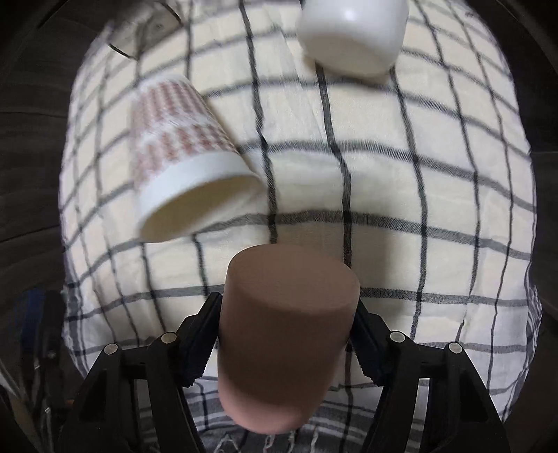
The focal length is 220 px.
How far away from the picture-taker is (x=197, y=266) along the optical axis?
0.504 feet

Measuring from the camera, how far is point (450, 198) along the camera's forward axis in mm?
118

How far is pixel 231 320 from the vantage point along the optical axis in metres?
0.077

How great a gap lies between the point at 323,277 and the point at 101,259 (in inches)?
9.03

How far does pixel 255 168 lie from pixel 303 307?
3.86 inches

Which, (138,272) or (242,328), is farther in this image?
(138,272)

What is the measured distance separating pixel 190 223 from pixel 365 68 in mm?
149

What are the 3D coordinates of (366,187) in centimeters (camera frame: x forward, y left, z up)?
(12.8, -5.4, 3.3)

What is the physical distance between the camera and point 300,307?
0.070 m

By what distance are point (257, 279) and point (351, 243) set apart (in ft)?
0.260

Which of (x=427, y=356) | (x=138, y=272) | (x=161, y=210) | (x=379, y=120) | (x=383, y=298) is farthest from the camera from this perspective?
(x=138, y=272)

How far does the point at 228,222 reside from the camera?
0.143 meters

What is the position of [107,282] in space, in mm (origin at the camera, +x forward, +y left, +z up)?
(176, 193, -47)

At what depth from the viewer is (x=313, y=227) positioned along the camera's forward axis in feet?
0.449

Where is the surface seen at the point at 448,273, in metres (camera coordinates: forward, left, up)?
(0.129, -0.130, -0.026)

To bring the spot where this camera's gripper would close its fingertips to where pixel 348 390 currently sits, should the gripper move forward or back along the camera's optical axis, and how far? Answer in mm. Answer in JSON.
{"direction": "forward", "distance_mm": 32}

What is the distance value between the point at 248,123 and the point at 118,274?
188mm

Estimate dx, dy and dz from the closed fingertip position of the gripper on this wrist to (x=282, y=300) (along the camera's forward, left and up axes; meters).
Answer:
(-0.057, 0.001, 0.016)

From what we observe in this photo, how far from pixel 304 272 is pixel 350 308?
0.081 ft

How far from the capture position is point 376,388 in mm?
157

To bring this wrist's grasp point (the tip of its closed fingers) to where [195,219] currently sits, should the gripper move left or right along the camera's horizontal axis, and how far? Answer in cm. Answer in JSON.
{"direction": "left", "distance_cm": 5.6}

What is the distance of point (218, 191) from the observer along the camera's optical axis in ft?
0.373

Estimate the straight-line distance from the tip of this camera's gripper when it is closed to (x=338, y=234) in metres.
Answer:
0.054

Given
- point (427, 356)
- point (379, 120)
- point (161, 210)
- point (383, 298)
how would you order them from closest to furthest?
point (427, 356) → point (161, 210) → point (379, 120) → point (383, 298)

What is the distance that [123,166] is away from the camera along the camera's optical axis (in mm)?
148

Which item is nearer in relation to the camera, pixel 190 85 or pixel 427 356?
pixel 427 356

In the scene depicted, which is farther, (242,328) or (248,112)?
(248,112)
